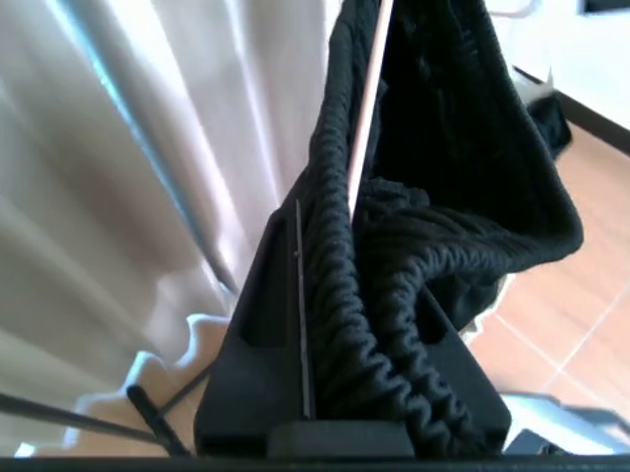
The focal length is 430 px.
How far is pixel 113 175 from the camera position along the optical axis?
2.347ft

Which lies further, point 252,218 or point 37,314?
point 252,218

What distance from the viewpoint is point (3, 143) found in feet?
1.772

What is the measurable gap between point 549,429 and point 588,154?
112.5cm

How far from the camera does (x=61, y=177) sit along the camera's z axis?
660 millimetres

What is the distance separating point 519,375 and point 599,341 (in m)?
0.267

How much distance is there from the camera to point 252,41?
756 millimetres

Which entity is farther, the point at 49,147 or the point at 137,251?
the point at 137,251

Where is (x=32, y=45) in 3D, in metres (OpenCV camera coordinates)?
(-0.328, -0.221, 0.478)

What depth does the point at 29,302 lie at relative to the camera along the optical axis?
0.763 meters

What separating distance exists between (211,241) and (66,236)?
0.356 meters

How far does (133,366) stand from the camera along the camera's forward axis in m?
1.268

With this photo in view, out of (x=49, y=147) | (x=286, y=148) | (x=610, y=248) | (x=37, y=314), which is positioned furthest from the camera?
(x=610, y=248)

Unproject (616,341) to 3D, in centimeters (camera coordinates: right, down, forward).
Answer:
(87.5, 30.9, 128.4)

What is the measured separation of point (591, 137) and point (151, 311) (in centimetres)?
167.8

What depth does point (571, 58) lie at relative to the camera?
158.1cm

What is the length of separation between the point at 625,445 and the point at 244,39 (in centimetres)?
111.3

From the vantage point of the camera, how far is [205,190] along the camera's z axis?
92.2 cm

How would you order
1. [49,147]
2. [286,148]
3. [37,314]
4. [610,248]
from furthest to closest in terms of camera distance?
1. [610,248]
2. [286,148]
3. [37,314]
4. [49,147]

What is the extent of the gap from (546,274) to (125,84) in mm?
1320

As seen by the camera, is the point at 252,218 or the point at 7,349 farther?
the point at 252,218

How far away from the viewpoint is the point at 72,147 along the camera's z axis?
63.0 cm

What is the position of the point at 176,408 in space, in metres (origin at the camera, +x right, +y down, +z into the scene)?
(-0.404, 0.502, 1.221)
